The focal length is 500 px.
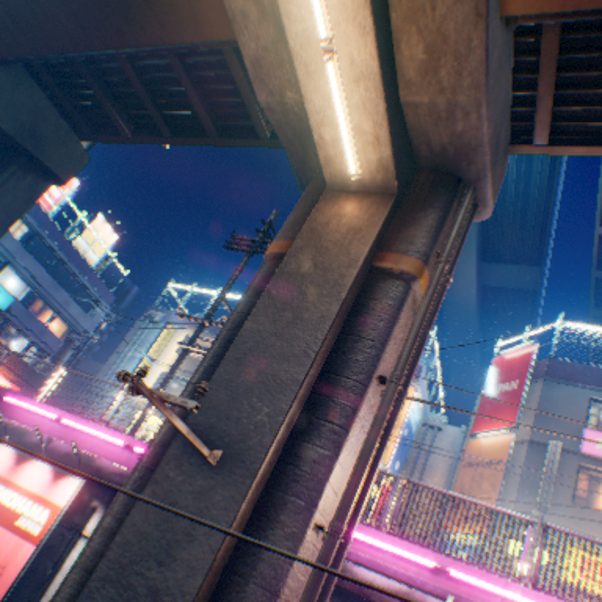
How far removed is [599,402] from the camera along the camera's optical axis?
1987 cm

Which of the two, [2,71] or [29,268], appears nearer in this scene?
[2,71]

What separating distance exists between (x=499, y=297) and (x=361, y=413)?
34437mm

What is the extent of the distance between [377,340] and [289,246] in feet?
9.78

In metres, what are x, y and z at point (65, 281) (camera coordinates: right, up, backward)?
(-18.61, 1.32, -40.26)

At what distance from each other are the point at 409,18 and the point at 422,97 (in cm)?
126

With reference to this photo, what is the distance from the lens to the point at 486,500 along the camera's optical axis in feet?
61.6

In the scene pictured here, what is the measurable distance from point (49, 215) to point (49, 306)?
22.6 ft

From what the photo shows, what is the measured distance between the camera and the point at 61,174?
17.4 meters

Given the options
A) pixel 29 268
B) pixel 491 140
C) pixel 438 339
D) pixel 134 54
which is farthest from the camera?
pixel 438 339

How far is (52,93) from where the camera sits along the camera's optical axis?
1696 centimetres

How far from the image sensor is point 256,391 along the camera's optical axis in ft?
24.9

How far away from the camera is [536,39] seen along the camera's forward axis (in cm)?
971

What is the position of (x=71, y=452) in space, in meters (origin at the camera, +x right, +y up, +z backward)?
(-5.09, -3.41, -10.94)

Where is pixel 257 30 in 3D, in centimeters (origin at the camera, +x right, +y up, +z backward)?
(-74, 467, -928)

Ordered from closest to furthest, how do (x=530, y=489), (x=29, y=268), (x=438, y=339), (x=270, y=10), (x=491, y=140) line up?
(x=270, y=10)
(x=491, y=140)
(x=530, y=489)
(x=29, y=268)
(x=438, y=339)

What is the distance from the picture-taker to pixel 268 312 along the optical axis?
28.2 ft

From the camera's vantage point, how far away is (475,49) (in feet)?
26.0

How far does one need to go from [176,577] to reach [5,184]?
14722 mm

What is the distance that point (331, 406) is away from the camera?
7.49 metres

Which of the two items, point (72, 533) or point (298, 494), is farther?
point (72, 533)

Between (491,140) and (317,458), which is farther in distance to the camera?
(491,140)

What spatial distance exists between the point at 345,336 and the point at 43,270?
3562 centimetres
